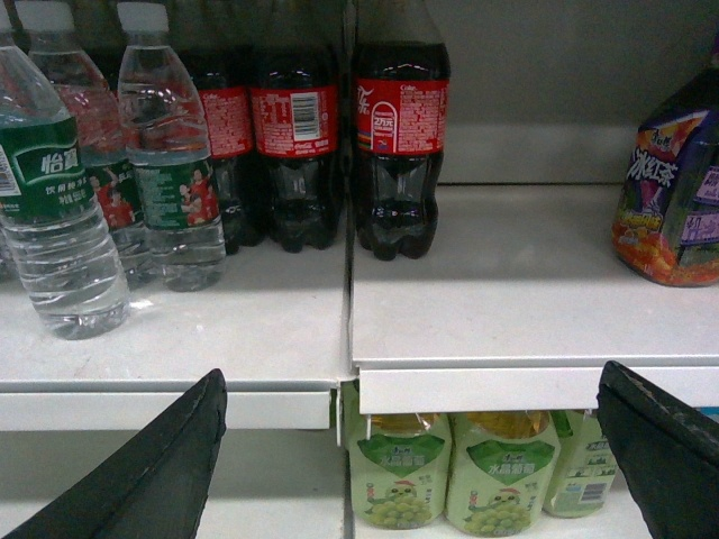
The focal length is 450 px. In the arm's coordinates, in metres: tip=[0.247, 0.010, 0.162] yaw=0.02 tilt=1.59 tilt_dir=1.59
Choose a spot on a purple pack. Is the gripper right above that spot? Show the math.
Purple pack: pixel (674, 191)
Going straight down, the gripper lands: below the picture
Gap right in the picture ≈ 0.235 m
Gap up in the picture ≈ 0.279 m
Picture right, in the arm's axes = (cos(yaw), sin(yaw)) = (cos(0.02), sin(0.02)) = (1.000, 0.020)
Picture up, in the arm's axes = (-sin(yaw), cos(yaw)) = (-0.020, 1.000)
Move = gap right · picture right + gap up · picture up = 0.235 · (1.000, 0.020) + 0.279 · (-0.020, 1.000) = (0.229, 0.284) m
New position = tip + move = (0.247, 0.010) + (0.229, 0.284) = (0.476, 0.294) m
Distance to move = √(0.229² + 0.284²) = 0.365 m
Lined up (within 0.02 m)? 0.365 ≥ 0.02, so no
